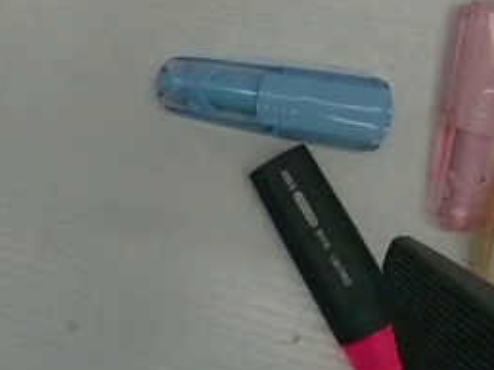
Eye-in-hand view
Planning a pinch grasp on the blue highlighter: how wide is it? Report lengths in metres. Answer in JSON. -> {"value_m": 0.025}
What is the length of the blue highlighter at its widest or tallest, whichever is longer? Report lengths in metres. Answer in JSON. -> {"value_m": 0.086}
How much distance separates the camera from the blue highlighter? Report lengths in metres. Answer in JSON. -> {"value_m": 0.267}
